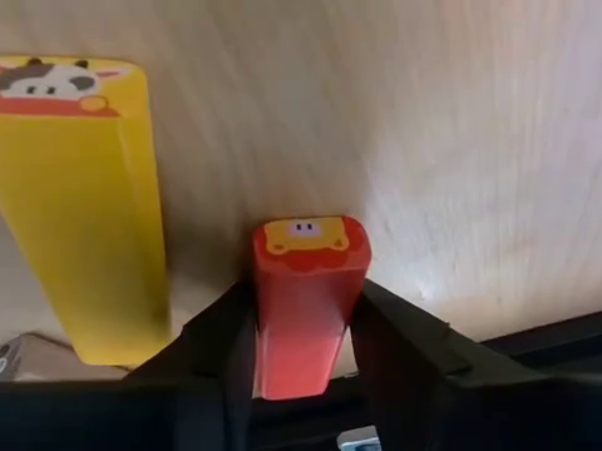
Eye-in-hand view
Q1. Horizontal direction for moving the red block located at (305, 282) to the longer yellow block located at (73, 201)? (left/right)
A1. left

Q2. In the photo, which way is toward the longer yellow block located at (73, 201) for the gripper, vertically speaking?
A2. up

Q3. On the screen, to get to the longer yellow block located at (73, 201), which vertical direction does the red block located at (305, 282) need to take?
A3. up

